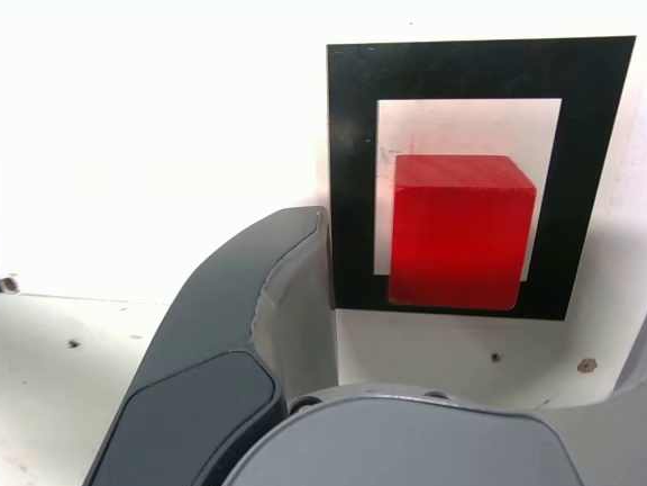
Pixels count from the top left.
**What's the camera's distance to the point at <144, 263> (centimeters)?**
20.1 centimeters

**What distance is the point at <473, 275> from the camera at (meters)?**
0.141 meters

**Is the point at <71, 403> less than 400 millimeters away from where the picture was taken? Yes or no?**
yes

